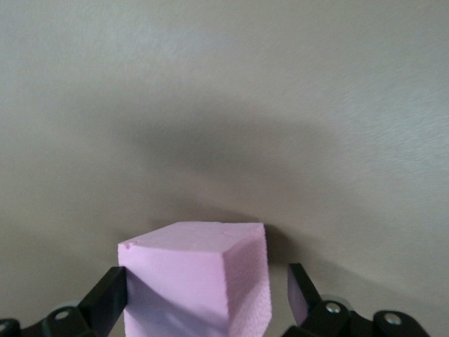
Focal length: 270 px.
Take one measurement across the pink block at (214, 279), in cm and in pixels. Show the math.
Physical span ≈ 8.0 cm
Edges: (127, 279), (268, 279)
Span in pixels = 268 - 127 = 141 px
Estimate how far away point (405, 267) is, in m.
0.157
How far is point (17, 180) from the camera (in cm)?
23.2
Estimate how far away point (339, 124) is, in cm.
15.7
